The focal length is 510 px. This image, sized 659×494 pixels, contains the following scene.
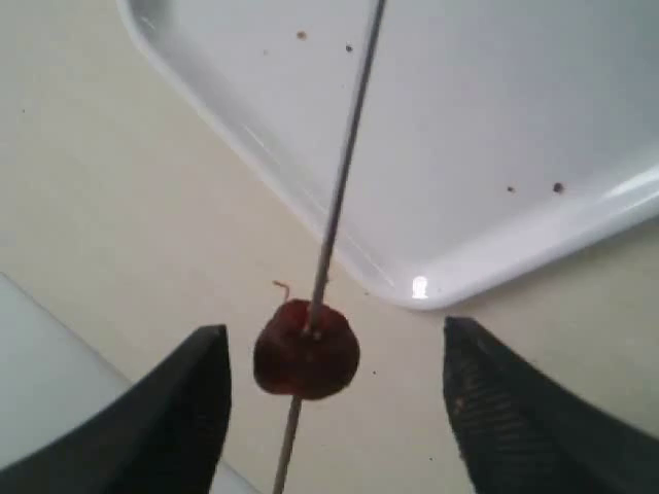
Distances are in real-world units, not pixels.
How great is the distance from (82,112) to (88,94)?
0.043 feet

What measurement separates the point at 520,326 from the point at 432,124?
3.99 inches

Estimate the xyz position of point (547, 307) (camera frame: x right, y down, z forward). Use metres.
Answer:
(0.093, 0.035, 0.217)

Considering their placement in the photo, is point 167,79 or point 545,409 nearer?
point 545,409

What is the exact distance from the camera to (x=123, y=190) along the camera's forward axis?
0.942 feet

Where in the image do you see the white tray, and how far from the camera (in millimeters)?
(494,248), 208 millimeters

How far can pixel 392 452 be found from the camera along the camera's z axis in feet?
1.01

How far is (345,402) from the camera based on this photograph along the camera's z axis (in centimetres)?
30.3

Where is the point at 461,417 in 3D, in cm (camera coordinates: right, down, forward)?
(2.7, 3.9, 10.4)

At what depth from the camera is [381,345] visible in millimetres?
267

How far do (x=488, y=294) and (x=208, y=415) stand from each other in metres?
0.15

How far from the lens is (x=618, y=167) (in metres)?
0.18

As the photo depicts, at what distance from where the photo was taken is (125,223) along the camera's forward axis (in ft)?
0.99

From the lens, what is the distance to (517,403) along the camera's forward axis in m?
0.08

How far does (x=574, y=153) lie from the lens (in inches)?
7.07

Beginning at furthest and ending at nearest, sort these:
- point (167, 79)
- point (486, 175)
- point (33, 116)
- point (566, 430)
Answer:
point (33, 116), point (167, 79), point (486, 175), point (566, 430)

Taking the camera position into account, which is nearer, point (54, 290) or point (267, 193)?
point (267, 193)

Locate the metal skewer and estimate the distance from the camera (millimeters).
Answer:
[345,154], 217 millimeters

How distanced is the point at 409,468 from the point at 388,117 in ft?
0.73
